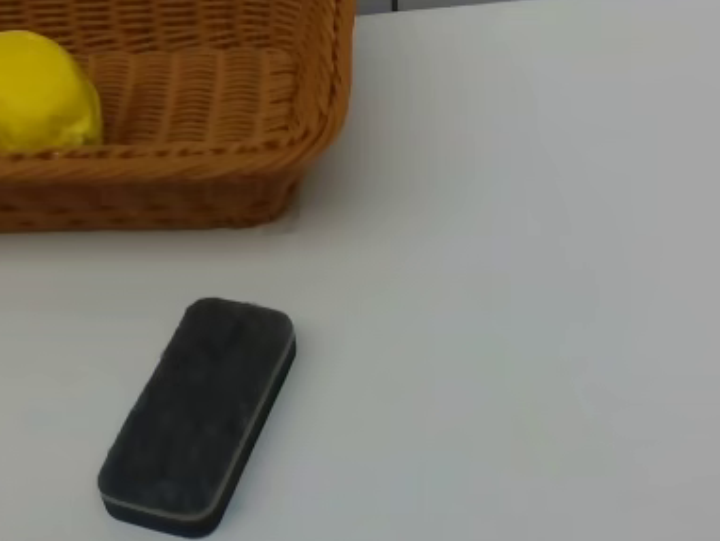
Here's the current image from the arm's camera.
> Not the pixel distance, the real one: how far is point x=315, y=10 from point x=74, y=247? Measure in metres.
Approximately 0.185 m.
> How far does point x=306, y=306 lie from the point of view of this shot? Measure in metres.
Approximately 0.522 m.
> Point x=441, y=428 to point x=134, y=61, how far? Measure in metres.
Approximately 0.320 m.
> between point x=441, y=428 and point x=74, y=247 which is further from camera
Point x=74, y=247.
> Need depth of point x=134, y=61 from the camera. Measure in metres.
Approximately 0.667 m.
